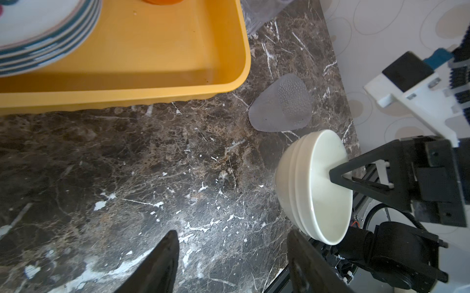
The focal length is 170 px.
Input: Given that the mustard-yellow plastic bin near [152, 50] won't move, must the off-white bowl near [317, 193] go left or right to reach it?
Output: Left.
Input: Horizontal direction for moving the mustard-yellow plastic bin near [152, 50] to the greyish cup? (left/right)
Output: Right.
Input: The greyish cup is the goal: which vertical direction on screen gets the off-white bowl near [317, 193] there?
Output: Up.
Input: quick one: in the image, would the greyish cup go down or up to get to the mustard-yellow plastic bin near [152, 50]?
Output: Up.
